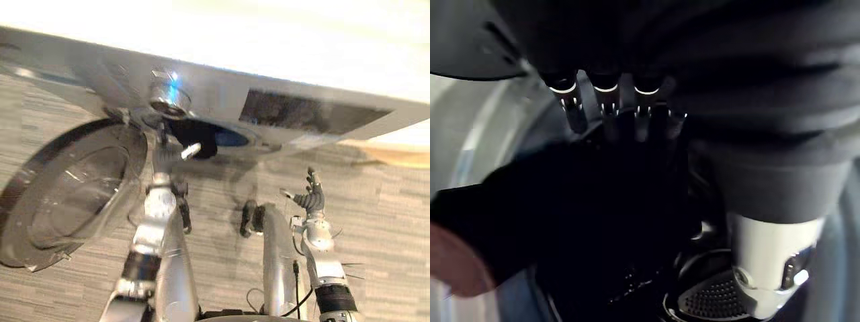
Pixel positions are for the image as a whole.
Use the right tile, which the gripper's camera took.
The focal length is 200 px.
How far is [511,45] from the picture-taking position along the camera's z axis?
16.4cm

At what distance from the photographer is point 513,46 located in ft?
0.545

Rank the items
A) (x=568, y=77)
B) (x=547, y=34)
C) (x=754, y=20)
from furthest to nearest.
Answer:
(x=568, y=77) → (x=547, y=34) → (x=754, y=20)

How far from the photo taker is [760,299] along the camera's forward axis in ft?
0.287

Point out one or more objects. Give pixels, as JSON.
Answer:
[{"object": "dark garment", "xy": [592, 208]}]

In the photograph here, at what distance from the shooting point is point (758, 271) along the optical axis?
3.28 inches

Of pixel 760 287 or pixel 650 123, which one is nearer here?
pixel 760 287

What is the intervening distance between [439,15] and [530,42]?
0.157m

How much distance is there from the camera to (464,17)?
15.0 centimetres

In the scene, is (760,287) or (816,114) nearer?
(816,114)

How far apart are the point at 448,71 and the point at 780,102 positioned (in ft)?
0.817

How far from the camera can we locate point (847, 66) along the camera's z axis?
0.155 feet

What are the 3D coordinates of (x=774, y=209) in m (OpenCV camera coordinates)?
(0.040, 0.013, 0.066)

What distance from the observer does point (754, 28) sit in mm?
45

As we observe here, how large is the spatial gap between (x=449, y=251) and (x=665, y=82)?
17.8cm

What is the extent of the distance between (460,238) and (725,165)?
7.16 inches

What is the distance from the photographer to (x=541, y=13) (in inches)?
2.42

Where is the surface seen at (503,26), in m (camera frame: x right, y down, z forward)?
(-0.109, -0.106, 0.149)
